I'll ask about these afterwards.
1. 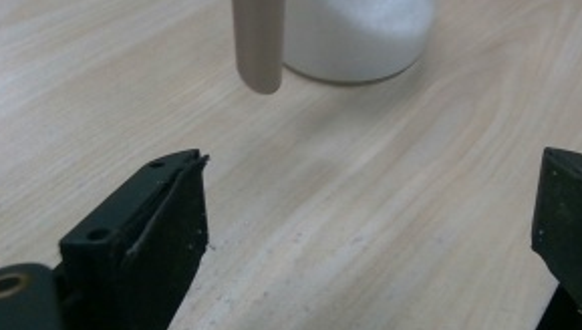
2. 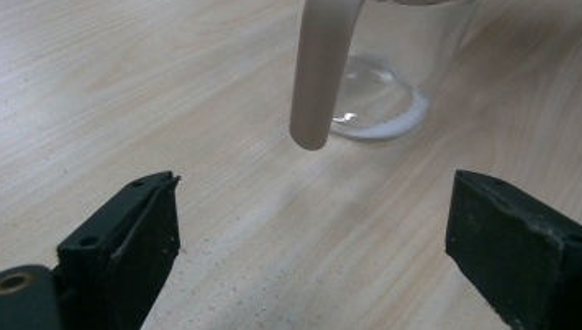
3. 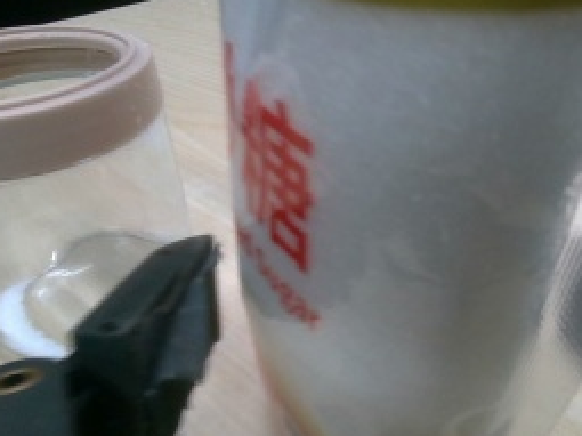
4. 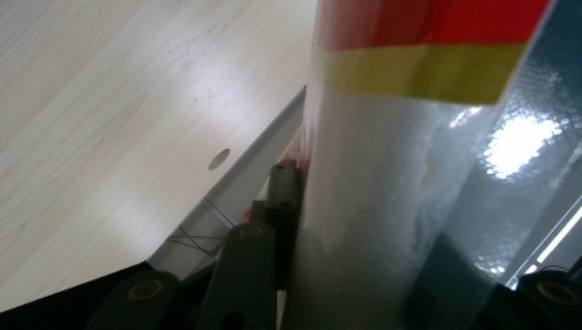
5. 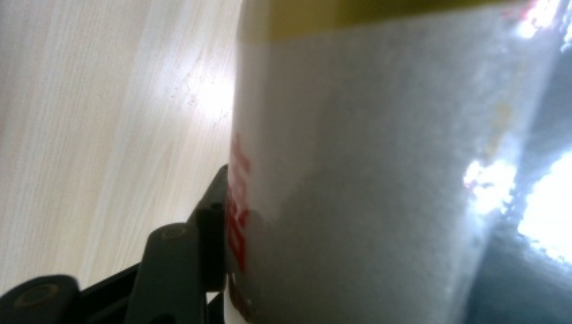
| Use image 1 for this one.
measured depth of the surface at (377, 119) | 17.4 cm |
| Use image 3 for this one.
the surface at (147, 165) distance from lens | 16.3 cm |
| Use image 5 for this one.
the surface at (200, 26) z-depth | 26.0 cm |
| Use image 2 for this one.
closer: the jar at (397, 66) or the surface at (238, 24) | the jar at (397, 66) |
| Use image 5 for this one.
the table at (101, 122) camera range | 19.4 cm |
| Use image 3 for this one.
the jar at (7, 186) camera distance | 13.9 cm |
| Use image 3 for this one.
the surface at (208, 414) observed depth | 16.0 cm |
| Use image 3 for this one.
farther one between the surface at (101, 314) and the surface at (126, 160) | the surface at (126, 160) |
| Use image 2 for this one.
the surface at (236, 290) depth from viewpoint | 13.6 cm |
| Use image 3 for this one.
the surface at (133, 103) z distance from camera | 14.8 cm |
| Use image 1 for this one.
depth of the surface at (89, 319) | 7.0 cm |
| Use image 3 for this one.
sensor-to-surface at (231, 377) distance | 17.0 cm |
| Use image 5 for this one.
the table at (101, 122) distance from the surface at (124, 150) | 3.2 cm |
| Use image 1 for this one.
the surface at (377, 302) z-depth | 13.4 cm |
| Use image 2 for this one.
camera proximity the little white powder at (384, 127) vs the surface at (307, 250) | the surface at (307, 250) |
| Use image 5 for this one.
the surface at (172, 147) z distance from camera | 27.7 cm |
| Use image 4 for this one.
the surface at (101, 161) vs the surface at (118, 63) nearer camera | the surface at (118, 63) |
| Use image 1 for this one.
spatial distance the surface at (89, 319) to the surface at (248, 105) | 11.9 cm |
